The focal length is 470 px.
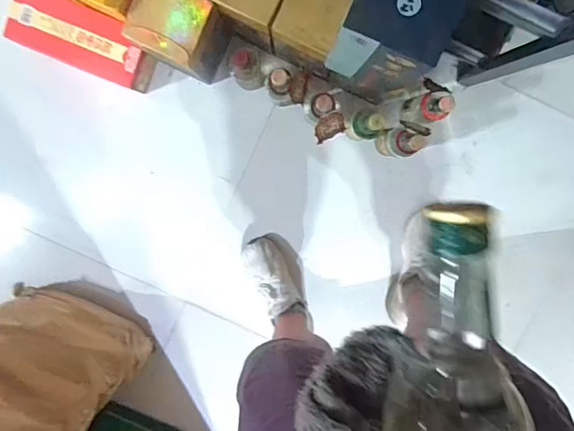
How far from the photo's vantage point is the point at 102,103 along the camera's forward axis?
1137 millimetres

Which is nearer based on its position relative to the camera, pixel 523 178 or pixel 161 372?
pixel 523 178

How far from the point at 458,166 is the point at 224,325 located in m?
0.69

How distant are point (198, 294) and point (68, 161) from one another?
0.46m

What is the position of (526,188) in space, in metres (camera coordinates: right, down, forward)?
(0.575, -0.065, 1.150)

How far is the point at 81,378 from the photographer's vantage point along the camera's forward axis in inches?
40.17

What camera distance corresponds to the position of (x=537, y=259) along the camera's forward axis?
1.19 meters

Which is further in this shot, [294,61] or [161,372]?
[161,372]

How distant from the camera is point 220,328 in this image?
47.04 inches

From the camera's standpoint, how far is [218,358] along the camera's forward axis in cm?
120.3

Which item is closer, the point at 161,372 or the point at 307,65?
the point at 307,65

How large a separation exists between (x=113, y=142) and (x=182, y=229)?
10.72 inches

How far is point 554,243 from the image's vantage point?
1181 mm

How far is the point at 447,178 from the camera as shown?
115.6 cm

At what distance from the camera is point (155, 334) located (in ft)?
4.01

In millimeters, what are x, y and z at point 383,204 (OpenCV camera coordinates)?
(238, -28, 1178)

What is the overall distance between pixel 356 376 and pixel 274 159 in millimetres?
931

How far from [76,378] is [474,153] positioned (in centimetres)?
103.4

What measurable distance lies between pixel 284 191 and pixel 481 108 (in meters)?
0.50

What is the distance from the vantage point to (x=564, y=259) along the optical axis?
46.79 inches

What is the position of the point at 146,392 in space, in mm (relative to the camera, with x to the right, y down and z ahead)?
(-372, 469, 1255)
